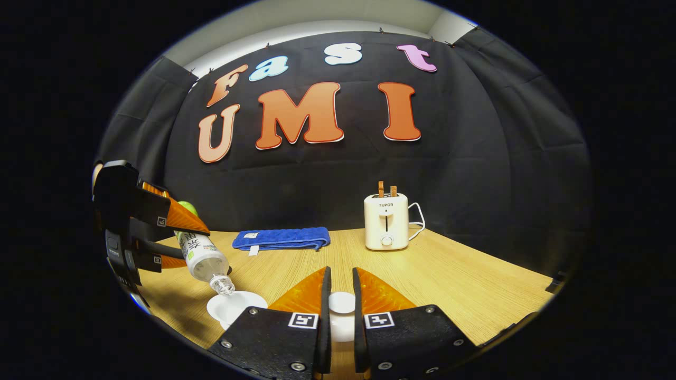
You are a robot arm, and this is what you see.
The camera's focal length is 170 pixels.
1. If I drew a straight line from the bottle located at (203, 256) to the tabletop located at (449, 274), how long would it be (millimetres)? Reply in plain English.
The 3D distance between the bottle located at (203, 256) and the tabletop located at (449, 274) comes to 432 millimetres.
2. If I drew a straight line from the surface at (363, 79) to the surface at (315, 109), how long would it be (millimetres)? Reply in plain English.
The 3D distance between the surface at (363, 79) and the surface at (315, 109) comes to 298 millimetres.
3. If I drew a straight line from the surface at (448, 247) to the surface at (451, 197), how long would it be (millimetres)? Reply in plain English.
The 3D distance between the surface at (448, 247) and the surface at (451, 197) comes to 339 millimetres.
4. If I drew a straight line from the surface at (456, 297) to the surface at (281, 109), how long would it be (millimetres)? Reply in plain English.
The 3D distance between the surface at (456, 297) and the surface at (281, 109) comes to 916 millimetres.
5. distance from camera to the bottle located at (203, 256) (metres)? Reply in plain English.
The range from the camera to the bottle located at (203, 256) is 0.150 metres.
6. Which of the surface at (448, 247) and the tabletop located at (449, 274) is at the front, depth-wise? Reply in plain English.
Of the surface at (448, 247) and the tabletop located at (449, 274), the one in front from the camera's view is the tabletop located at (449, 274).
